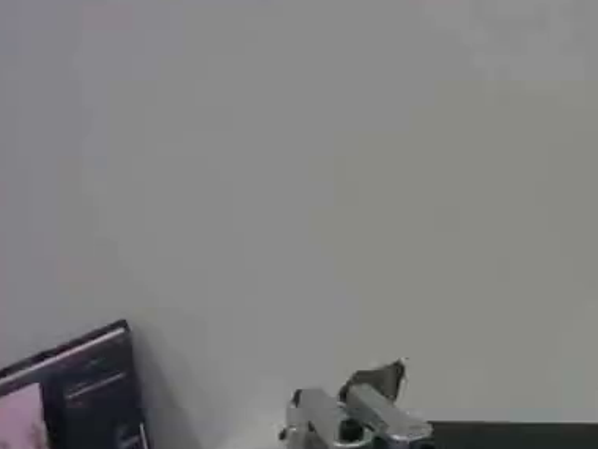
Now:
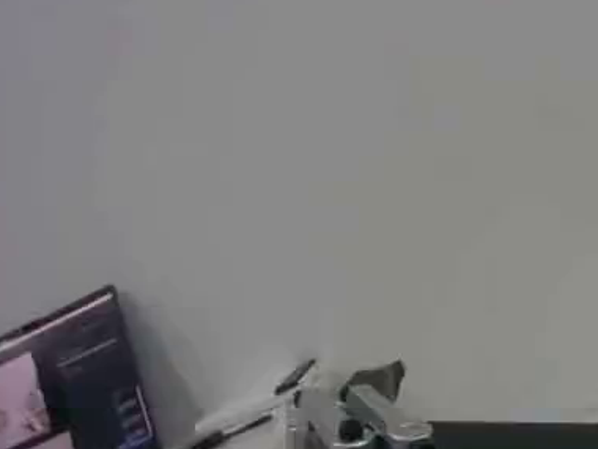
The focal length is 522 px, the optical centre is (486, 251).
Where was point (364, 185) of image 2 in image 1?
[380, 232]
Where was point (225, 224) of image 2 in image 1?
[241, 264]
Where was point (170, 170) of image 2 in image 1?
[191, 210]
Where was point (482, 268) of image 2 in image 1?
[493, 320]
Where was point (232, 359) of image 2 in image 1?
[237, 400]
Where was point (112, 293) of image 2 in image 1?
[124, 328]
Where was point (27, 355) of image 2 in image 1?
[34, 385]
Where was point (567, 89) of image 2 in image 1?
[584, 148]
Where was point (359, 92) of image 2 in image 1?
[381, 142]
